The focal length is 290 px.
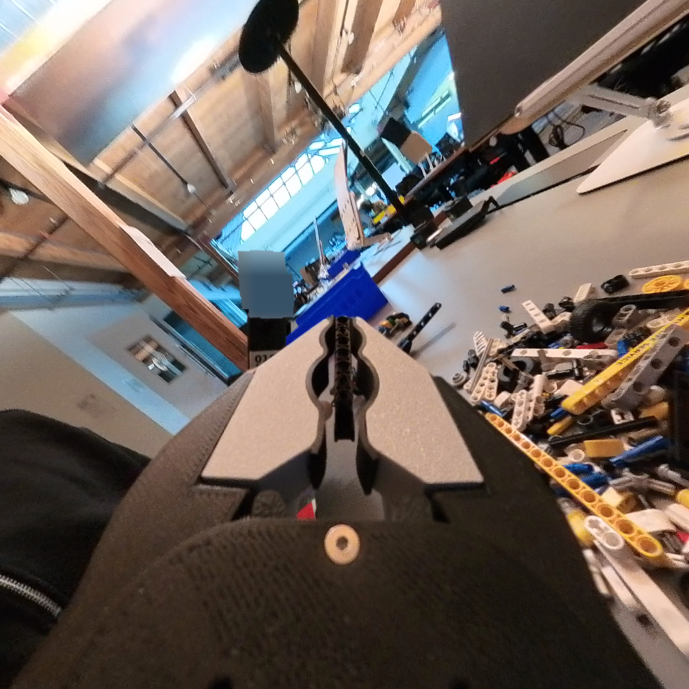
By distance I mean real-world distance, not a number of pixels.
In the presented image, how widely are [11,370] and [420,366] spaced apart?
490.2 centimetres

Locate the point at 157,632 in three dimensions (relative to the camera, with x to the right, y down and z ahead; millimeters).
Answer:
(-26, 40, 41)

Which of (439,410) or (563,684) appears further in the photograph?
(439,410)

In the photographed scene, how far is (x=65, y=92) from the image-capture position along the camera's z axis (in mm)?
1829

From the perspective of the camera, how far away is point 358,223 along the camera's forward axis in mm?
1333

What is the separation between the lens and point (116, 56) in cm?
184.3

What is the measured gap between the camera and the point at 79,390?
3461mm

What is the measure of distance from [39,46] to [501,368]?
9.792 ft

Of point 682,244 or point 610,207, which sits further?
point 610,207

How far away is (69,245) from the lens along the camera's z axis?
3954 mm

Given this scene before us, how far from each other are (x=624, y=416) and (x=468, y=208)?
0.736 meters

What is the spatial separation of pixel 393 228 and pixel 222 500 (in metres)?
5.011

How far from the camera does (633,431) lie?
144 millimetres

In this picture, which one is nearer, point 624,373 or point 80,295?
point 624,373

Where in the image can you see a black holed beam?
(343, 367)

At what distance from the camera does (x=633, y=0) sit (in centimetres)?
24.5

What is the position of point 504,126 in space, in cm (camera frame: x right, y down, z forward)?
(22.5, -30.7, 40.8)

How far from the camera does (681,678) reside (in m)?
0.094
